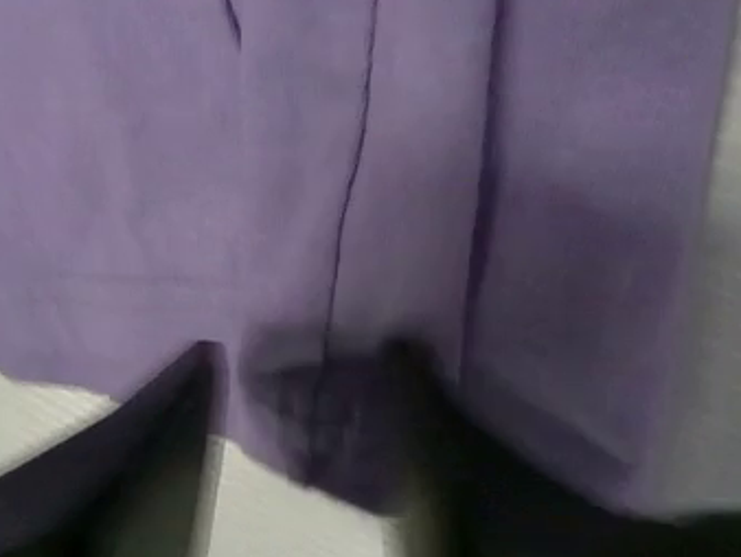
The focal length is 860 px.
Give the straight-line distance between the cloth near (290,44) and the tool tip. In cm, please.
5.4 cm

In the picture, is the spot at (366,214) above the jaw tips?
yes

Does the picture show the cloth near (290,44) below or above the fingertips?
above

